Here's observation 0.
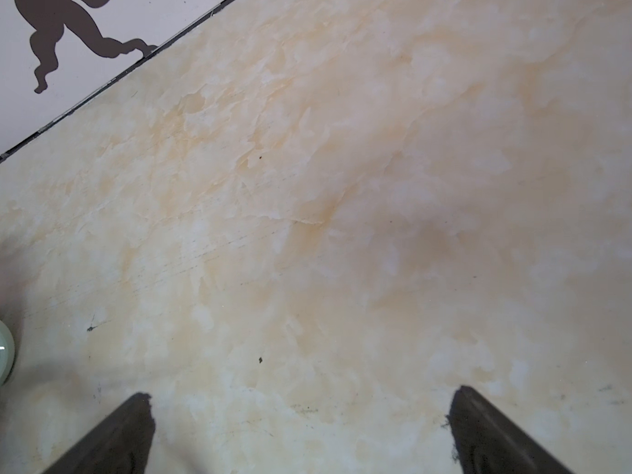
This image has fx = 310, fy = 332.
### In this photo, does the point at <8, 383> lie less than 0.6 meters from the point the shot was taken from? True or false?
True.

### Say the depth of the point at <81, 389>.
0.28 meters.

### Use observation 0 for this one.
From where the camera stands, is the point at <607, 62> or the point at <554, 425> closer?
The point at <554, 425>.

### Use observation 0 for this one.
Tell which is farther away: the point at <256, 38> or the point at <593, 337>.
The point at <256, 38>.

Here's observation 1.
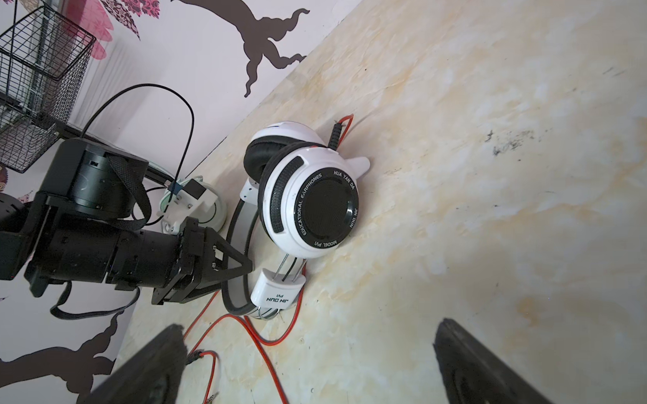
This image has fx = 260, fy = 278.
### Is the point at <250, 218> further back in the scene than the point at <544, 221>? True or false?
True.

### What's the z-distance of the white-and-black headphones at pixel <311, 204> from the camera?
0.21 meters.

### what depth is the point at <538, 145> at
0.18 meters.

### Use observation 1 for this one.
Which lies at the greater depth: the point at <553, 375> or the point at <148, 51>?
The point at <148, 51>.

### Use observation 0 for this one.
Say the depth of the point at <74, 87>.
0.42 meters.

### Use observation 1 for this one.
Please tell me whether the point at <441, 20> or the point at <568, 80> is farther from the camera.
The point at <441, 20>.

